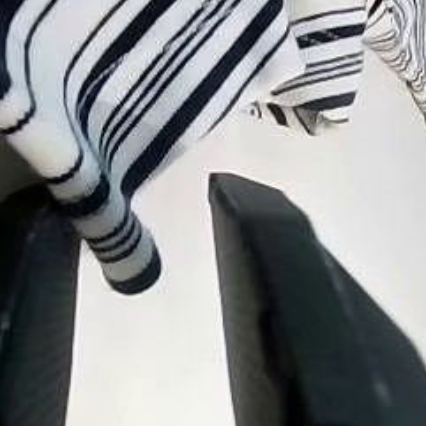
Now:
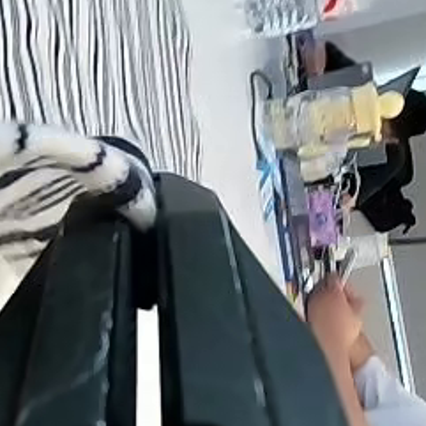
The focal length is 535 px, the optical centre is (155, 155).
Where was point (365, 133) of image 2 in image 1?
out of view
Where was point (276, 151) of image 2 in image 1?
out of view
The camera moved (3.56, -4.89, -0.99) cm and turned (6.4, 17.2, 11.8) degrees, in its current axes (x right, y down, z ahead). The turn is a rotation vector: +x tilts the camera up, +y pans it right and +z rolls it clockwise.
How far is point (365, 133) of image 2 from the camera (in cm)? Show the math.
In image 1: out of view, so can't triangulate
Depth by eye ≈ 80.0 cm
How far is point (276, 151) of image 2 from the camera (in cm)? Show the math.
In image 1: out of view, so can't triangulate
Depth by eye ≈ 86.3 cm
